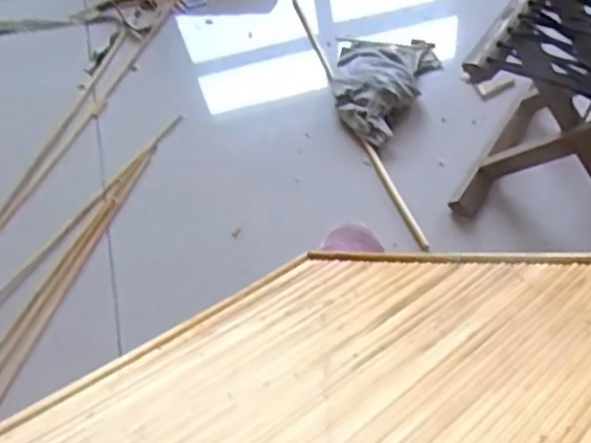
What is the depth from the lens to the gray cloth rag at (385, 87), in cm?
100.9
